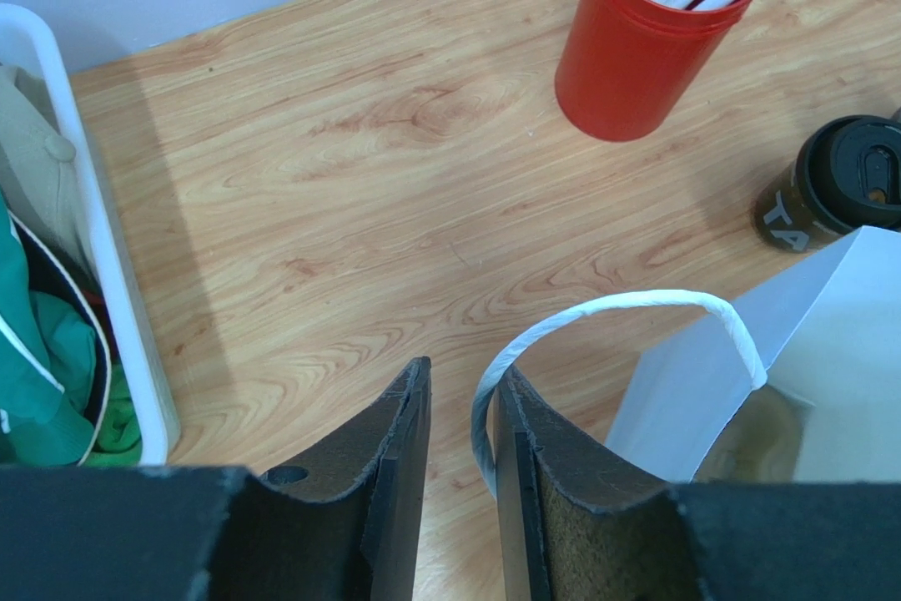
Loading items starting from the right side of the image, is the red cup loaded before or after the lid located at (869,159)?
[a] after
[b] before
[a]

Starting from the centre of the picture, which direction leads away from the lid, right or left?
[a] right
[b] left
[b]

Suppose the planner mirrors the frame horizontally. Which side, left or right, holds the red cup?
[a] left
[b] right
[a]

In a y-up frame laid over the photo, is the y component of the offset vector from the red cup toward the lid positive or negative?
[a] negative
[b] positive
[a]

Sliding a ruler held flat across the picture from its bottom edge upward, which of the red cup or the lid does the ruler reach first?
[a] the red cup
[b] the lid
[b]

